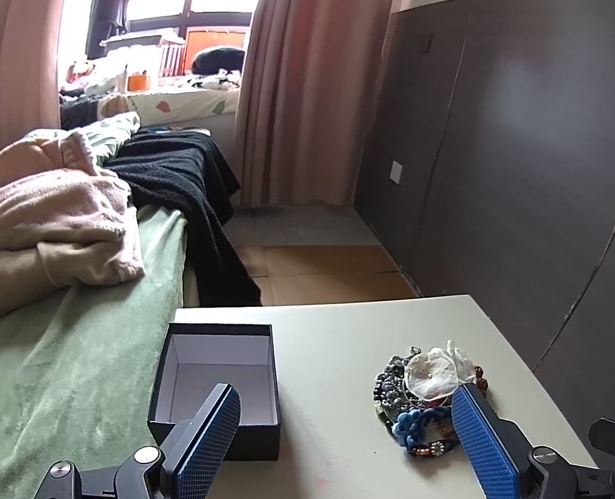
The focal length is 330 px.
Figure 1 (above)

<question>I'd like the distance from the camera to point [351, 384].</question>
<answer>Measured from the camera, point [351, 384] is 13 inches away.</answer>
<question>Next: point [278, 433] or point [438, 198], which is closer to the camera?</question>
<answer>Checking point [278, 433] against point [438, 198], the one with less depth is point [278, 433].</answer>
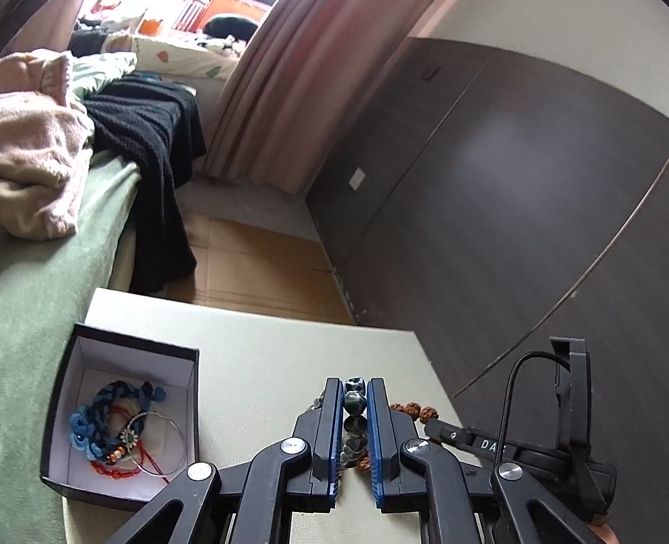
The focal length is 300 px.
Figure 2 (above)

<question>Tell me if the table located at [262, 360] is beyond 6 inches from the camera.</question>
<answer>yes</answer>
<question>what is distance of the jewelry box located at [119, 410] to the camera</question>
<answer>The jewelry box located at [119, 410] appears at a camera distance of 7 inches.</answer>
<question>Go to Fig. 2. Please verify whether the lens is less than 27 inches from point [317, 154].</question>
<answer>no</answer>
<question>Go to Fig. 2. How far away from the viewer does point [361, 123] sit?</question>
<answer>Point [361, 123] appears at a camera distance of 56 inches.</answer>
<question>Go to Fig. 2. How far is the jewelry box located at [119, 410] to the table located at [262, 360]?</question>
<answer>The distance separating the jewelry box located at [119, 410] and the table located at [262, 360] is roughly 6 inches.</answer>
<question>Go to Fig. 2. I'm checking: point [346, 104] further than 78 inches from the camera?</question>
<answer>no</answer>
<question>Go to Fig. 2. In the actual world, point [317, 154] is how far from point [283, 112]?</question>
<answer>In the real scene, point [317, 154] and point [283, 112] are separated by 12 inches, point to point.</answer>
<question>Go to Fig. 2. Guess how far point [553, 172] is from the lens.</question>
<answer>Point [553, 172] is at a depth of 23 inches.</answer>
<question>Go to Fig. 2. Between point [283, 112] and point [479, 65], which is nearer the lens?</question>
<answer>Of the two, point [479, 65] and point [283, 112], the one nearest the camera is point [479, 65].</answer>
